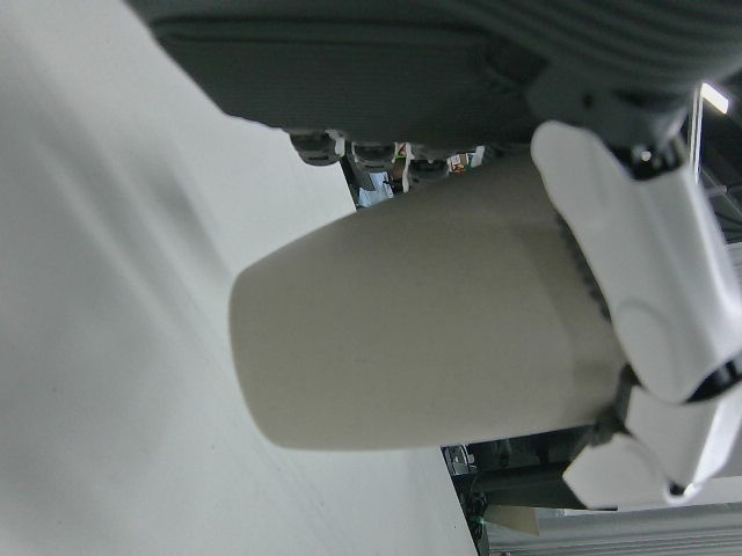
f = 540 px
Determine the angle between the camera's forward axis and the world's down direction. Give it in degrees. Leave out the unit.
76
